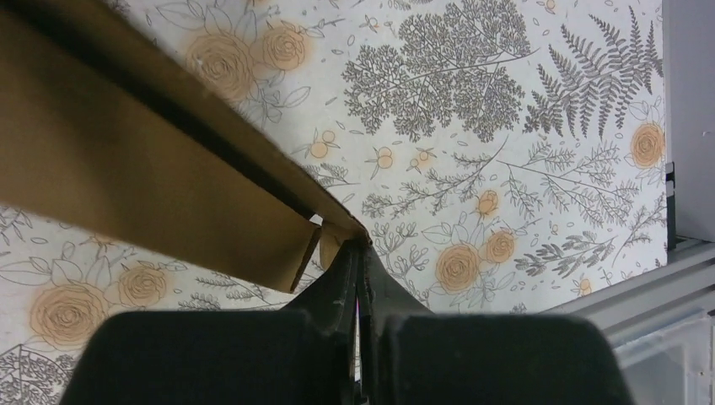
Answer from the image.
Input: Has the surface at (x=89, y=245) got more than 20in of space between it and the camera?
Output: no
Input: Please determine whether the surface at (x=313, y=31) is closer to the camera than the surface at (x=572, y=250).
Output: yes
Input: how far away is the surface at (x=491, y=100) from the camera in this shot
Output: Close to 10.9in.
